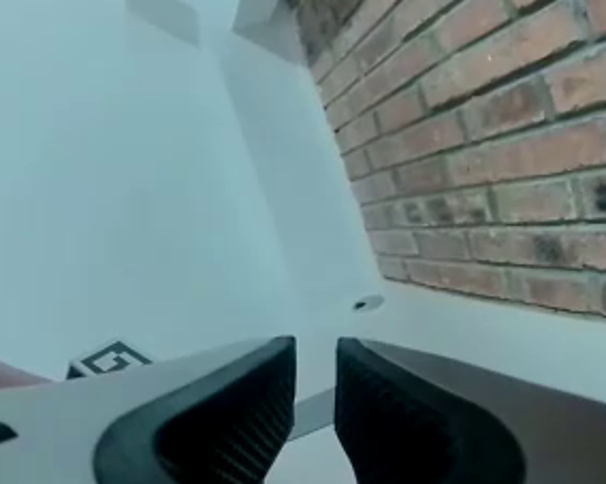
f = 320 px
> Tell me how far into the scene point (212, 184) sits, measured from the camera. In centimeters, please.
78.8 centimetres
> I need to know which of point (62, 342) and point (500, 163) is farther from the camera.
Point (62, 342)
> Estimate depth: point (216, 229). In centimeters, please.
79.5 centimetres
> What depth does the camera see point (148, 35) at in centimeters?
71.3 centimetres
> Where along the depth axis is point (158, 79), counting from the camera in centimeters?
73.3 centimetres
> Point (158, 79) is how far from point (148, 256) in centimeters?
45.0 centimetres
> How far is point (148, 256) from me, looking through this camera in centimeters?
75.0 centimetres
